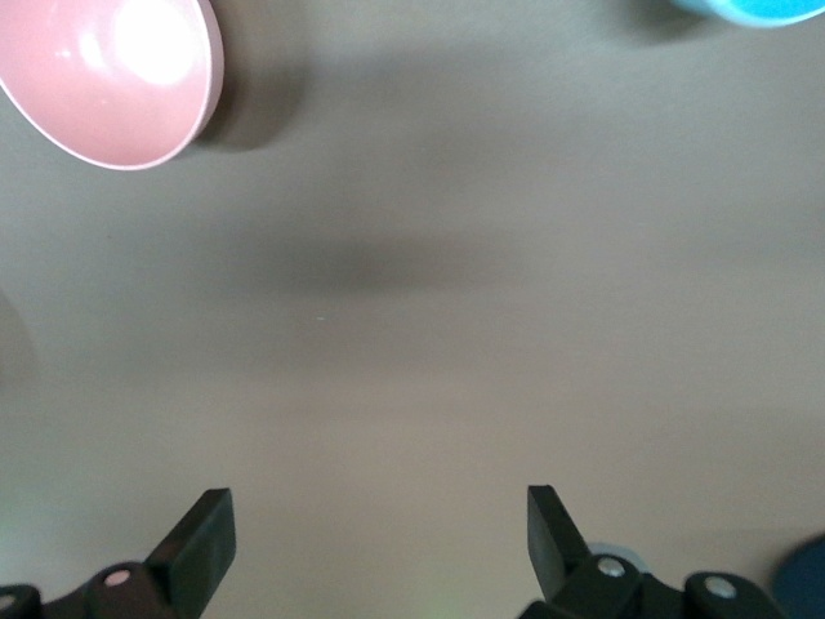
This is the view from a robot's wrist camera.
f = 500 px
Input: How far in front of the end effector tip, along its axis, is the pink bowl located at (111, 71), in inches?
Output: 7.0
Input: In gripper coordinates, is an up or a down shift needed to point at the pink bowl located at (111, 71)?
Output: up
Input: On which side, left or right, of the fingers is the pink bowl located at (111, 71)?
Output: left
